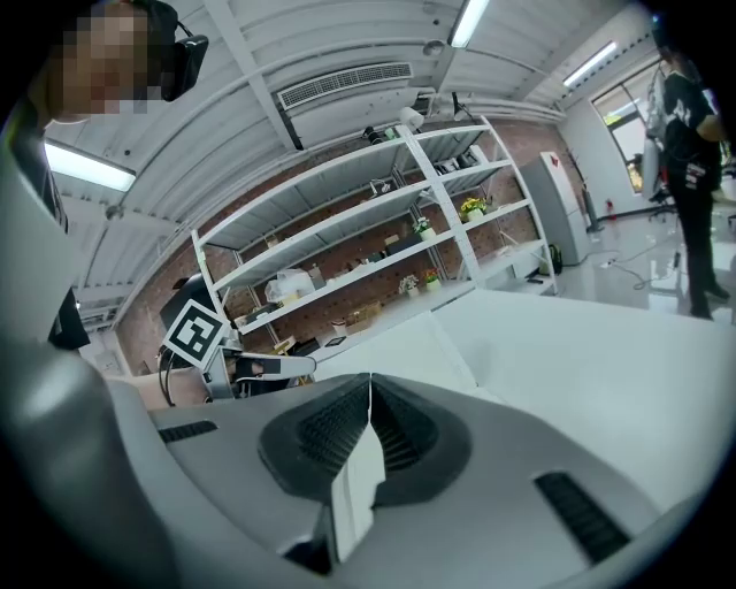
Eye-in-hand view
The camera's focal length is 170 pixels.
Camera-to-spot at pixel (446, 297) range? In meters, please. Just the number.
1.24
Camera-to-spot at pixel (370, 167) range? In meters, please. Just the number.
1.40
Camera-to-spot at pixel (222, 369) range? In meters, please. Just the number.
0.15
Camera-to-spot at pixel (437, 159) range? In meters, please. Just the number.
1.68
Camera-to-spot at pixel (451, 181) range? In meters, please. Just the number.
1.31
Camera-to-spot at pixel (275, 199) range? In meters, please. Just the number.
1.22
